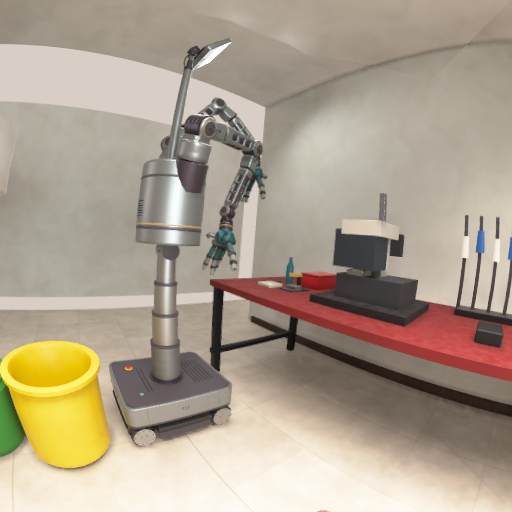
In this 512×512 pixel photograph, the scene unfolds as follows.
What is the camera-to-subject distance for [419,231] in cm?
179.6

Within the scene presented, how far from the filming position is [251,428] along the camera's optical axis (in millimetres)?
1303

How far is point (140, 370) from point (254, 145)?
1.530 meters

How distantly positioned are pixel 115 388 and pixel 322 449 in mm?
1191

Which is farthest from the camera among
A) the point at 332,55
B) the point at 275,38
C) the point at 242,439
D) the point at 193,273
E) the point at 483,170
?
the point at 193,273

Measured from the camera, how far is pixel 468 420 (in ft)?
3.655

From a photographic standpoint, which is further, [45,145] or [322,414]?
[45,145]

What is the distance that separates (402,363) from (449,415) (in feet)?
2.163

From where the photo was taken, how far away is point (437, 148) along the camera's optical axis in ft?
5.317

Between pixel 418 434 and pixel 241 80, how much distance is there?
3790 mm

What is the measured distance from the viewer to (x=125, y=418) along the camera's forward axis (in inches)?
38.74

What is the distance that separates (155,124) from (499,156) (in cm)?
479.7

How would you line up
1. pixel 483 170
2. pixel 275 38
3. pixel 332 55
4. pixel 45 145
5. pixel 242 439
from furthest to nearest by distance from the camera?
pixel 45 145 > pixel 332 55 > pixel 275 38 > pixel 483 170 > pixel 242 439

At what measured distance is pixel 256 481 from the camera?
886 millimetres

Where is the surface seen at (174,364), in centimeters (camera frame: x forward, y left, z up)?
(129.4, 45.1, -60.0)

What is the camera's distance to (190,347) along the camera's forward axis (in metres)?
2.399

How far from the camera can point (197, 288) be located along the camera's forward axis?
486.1 centimetres

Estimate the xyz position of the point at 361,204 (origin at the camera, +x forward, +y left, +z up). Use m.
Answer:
(2.230, -0.979, 0.478)

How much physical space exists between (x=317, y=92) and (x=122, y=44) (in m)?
2.269

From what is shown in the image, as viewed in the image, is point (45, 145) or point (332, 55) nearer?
point (332, 55)

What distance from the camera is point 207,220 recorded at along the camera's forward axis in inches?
191.04

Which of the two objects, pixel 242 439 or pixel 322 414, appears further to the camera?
pixel 322 414

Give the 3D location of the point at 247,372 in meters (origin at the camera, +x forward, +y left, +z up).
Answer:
(2.020, 0.071, -0.979)
